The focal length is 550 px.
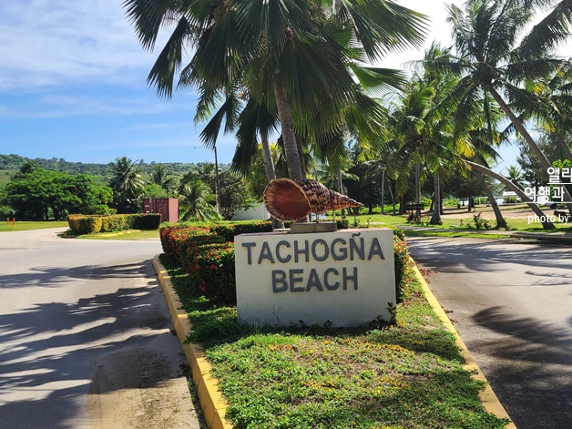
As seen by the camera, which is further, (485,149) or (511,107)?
(485,149)

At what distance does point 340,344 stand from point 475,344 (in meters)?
1.83

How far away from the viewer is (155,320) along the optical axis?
27.0ft

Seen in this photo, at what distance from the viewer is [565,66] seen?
80.4 ft

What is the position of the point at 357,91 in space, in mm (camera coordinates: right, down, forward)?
(1193, -2048, 9114)

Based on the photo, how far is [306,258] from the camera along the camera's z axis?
21.7ft

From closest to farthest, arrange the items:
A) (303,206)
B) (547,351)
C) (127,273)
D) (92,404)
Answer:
1. (92,404)
2. (547,351)
3. (303,206)
4. (127,273)

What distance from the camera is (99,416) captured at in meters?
4.71

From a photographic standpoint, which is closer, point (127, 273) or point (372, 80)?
point (372, 80)

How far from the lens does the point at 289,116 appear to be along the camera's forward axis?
33.6 ft

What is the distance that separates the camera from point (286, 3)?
8.11 m

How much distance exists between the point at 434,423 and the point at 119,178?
79.8m

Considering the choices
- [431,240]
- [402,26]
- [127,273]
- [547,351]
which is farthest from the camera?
[431,240]

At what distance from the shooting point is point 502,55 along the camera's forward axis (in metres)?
23.9

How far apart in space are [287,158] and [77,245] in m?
17.0

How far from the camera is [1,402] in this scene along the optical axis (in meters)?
5.08

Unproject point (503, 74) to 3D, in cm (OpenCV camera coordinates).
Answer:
(962, -621, 2388)

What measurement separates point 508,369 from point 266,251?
293cm

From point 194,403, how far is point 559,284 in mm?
7857

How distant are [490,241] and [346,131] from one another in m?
11.5

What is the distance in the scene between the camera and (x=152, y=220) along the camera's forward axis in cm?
3808

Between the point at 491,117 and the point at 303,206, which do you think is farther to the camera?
the point at 491,117

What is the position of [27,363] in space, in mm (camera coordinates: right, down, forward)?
(-2808, 1626, 6235)
